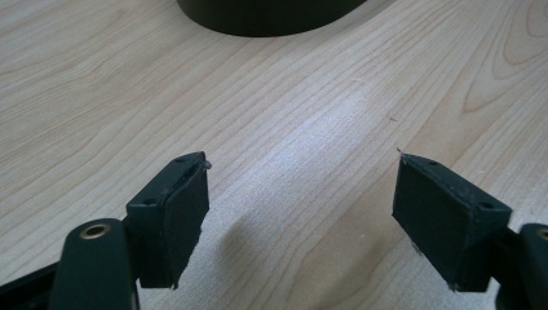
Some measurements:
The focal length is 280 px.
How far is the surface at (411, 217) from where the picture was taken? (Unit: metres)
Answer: 0.086 m
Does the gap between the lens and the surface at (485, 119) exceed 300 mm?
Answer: No
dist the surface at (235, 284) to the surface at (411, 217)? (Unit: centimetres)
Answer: 6.7 cm
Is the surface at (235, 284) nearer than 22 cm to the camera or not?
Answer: Yes
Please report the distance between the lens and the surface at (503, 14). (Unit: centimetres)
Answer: 17.1 cm
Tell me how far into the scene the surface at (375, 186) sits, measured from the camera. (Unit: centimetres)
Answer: 12.1 cm
